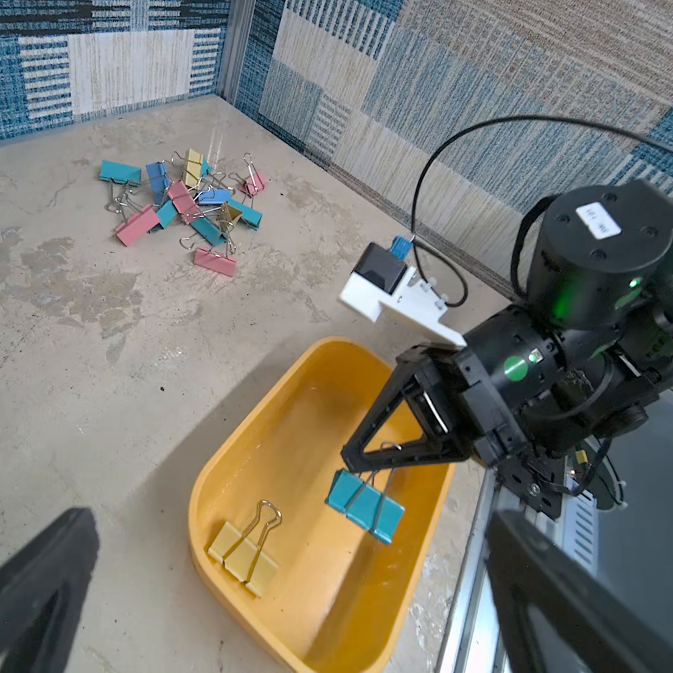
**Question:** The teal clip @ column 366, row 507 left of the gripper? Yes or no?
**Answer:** no

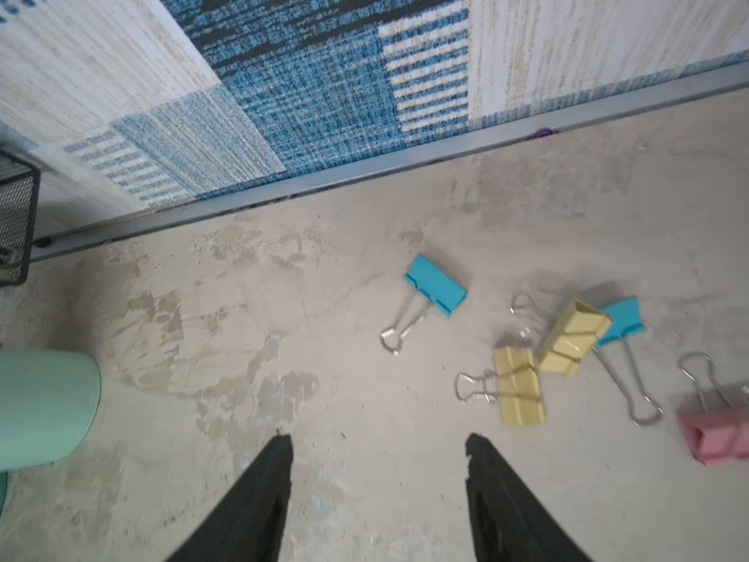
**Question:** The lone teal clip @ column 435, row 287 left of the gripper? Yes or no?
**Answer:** no

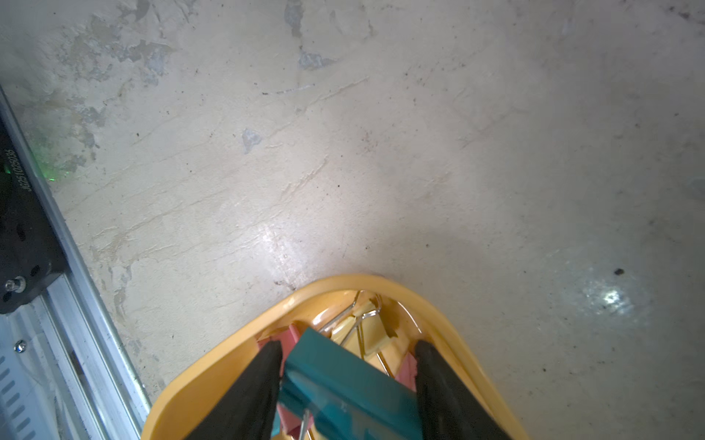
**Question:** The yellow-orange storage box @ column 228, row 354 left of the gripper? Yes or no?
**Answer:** yes

